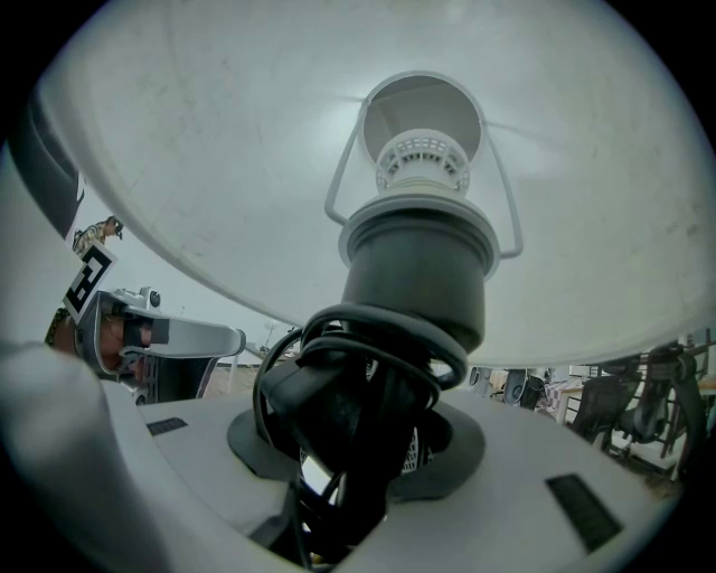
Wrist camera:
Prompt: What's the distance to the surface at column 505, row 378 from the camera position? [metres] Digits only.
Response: 2.383

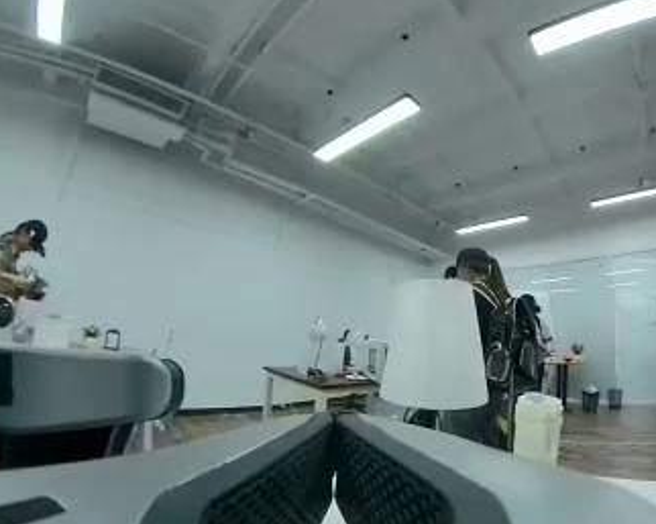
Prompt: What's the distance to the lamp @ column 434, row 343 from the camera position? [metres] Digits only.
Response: 0.377

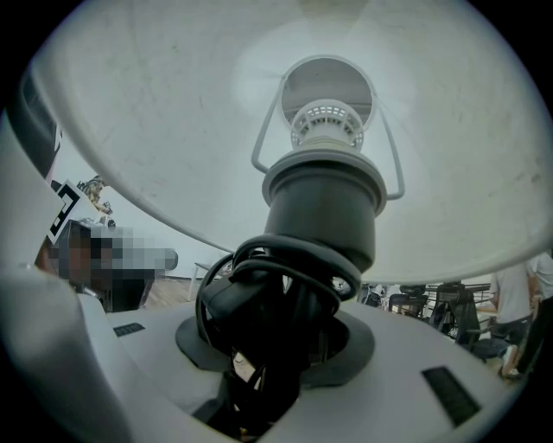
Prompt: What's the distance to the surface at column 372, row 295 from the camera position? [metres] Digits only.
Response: 1.918

